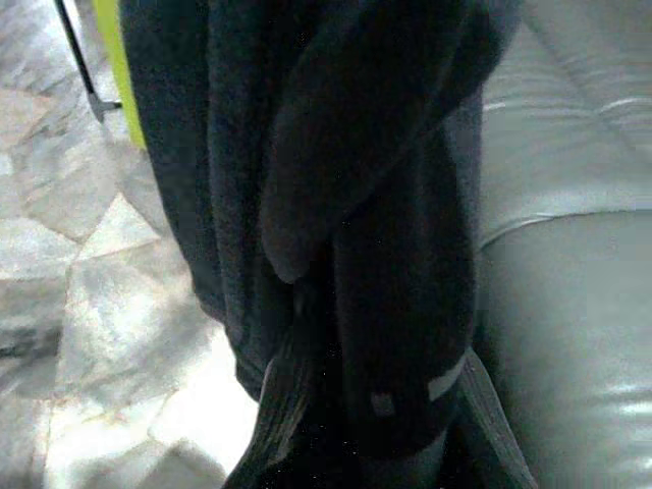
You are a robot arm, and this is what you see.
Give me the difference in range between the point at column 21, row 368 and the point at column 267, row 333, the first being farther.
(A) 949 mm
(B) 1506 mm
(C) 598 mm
C
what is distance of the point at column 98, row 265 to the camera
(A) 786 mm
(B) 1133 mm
A
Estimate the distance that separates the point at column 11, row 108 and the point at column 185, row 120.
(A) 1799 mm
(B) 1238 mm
B
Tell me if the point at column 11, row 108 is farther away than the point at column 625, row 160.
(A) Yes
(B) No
A
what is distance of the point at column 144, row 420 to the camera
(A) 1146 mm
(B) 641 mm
B
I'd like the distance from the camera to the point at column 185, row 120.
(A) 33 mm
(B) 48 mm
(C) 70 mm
C
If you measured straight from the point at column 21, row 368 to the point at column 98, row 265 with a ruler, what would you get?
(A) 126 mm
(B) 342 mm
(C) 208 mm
C
